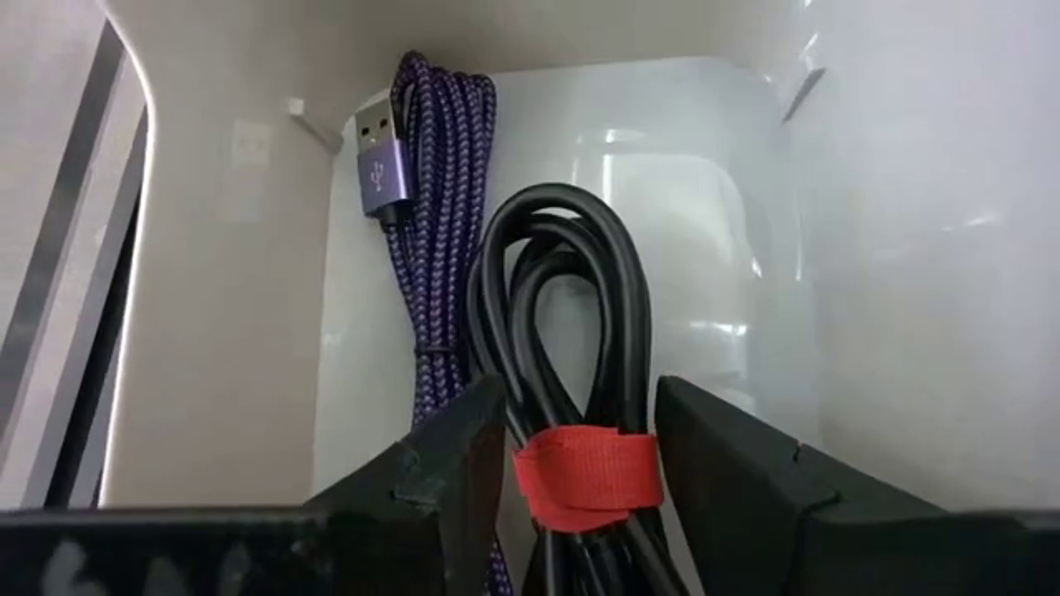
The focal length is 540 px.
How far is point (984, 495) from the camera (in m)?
0.09
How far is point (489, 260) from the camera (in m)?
0.12
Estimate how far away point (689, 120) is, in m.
0.14
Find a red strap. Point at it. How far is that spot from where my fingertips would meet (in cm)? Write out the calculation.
Where the fingertips would meet: pixel (584, 398), depth ≈ 11.0 cm
Red strap: pixel (587, 469), depth ≈ 9.8 cm
Forward = object depth − fingertip depth = 9.8 − 11.0 = -1.2 cm
Right of the fingertips ≈ -0.1 cm
Down from the fingertips ≈ 1.1 cm
Total distance = √(forward² + right² + down²) = √((-1.2)² + (-0.1)² + 1.1²) = 1.6 cm
